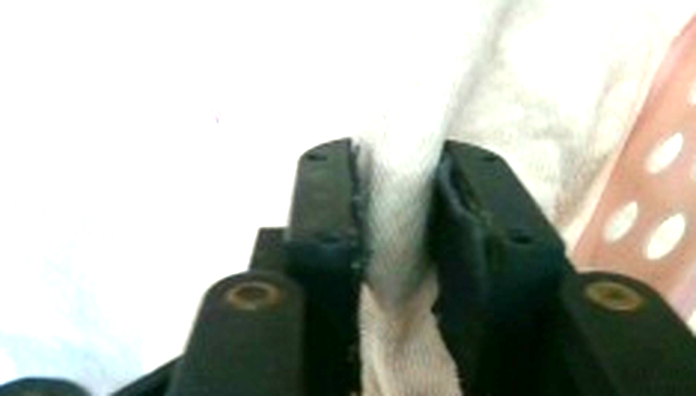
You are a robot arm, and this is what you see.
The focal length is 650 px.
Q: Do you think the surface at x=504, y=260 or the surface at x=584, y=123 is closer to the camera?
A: the surface at x=504, y=260
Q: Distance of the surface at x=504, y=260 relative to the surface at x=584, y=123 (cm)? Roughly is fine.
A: 6 centimeters
